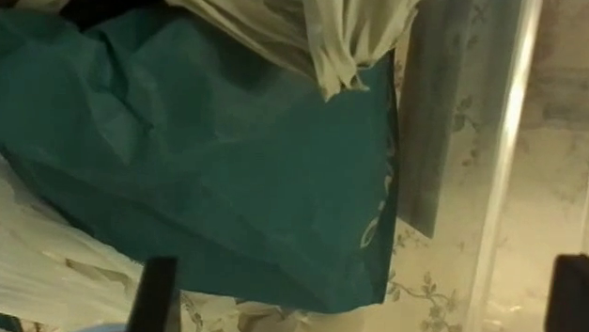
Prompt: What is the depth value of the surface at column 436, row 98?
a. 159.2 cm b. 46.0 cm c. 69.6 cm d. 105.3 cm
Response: b

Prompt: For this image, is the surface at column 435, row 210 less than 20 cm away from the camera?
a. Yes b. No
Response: b

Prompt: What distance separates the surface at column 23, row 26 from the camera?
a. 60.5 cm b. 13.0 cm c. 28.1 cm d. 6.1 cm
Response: c

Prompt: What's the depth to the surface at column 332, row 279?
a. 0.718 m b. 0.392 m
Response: b

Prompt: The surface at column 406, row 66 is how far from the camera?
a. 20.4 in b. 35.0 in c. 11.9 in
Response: a

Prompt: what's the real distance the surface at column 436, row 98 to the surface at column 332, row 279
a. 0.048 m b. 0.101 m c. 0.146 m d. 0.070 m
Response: c

